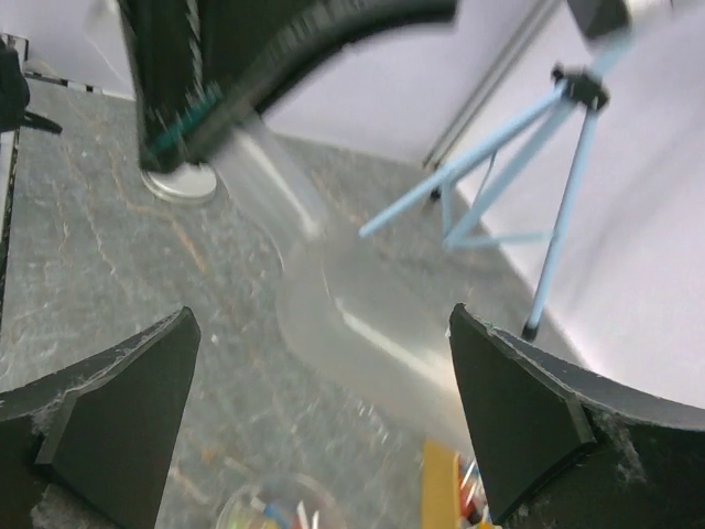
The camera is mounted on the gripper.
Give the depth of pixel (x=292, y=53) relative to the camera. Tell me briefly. About 14 cm from the camera.
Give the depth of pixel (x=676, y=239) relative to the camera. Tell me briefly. About 65 cm from the camera.
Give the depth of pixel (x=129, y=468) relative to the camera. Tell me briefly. About 10 cm from the camera.
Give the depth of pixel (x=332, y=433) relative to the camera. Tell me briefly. About 41 cm from the camera.
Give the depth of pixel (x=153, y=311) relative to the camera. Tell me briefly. About 41 cm from the camera.
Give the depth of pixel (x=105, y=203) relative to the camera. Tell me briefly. About 47 cm from the camera.
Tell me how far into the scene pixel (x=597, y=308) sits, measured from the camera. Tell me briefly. Depth: 73 cm.
